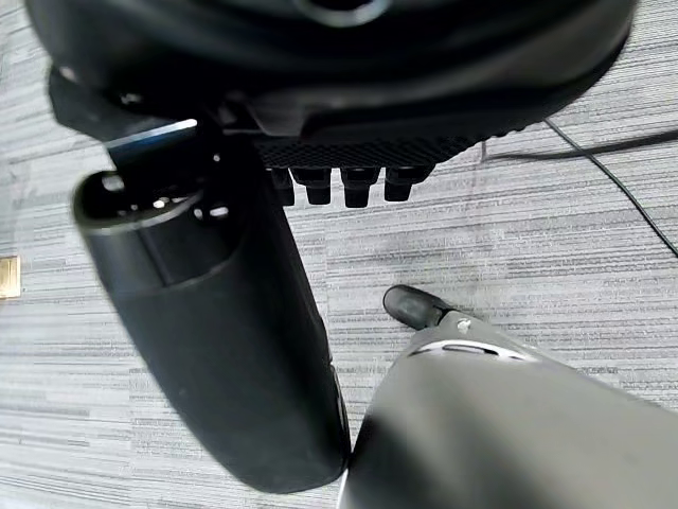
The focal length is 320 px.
Query: Please tell me the depth of pixel (563, 198) as seen from the camera.
Result: about 0.571m
Query: So how far away from us is pixel (104, 330) in this picture?
Result: about 0.775m
Query: pixel (43, 111) vs pixel (118, 490), which is further away
Result: pixel (43, 111)
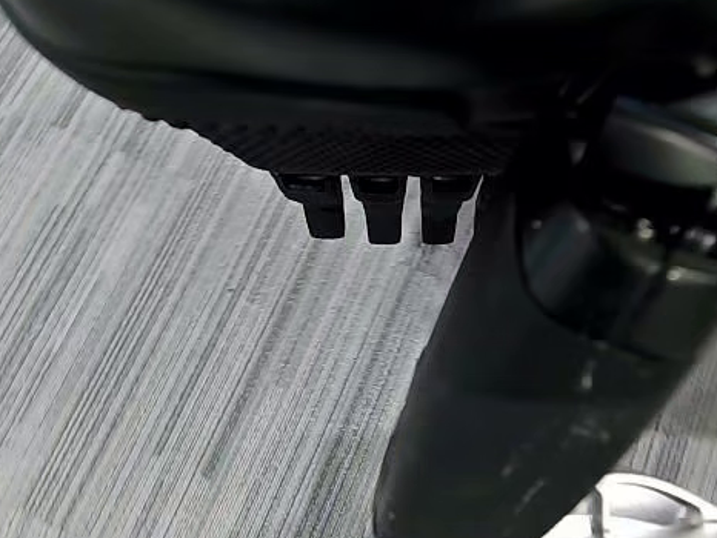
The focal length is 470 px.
Query: Please tell me the depth of pixel (500, 478) as seen from the camera.
Result: about 0.072m
Query: So how far away from us is pixel (336, 388) in this picture?
Result: about 0.618m
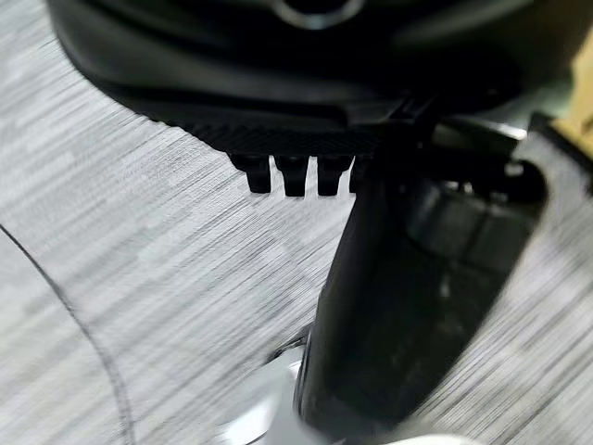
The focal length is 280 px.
Query: Please tell me the depth of pixel (129, 400) as seen from the camera.
Result: about 0.568m
Query: So how far away from us is pixel (323, 327) in this picture?
Result: about 0.072m
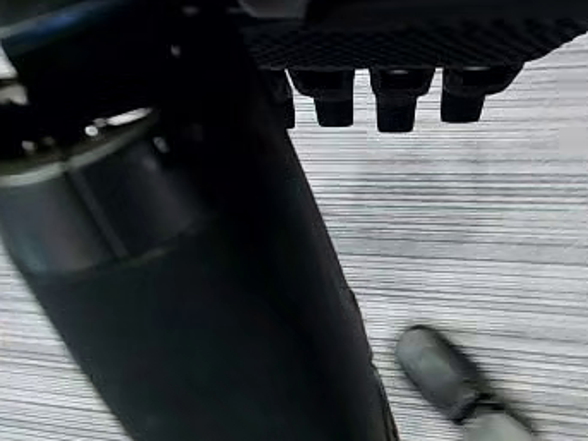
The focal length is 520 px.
Query: Please tell me the depth of pixel (347, 421) as seen from the camera.
Result: about 0.066m
Query: So how far away from us is pixel (362, 45) in this picture?
Result: about 0.071m
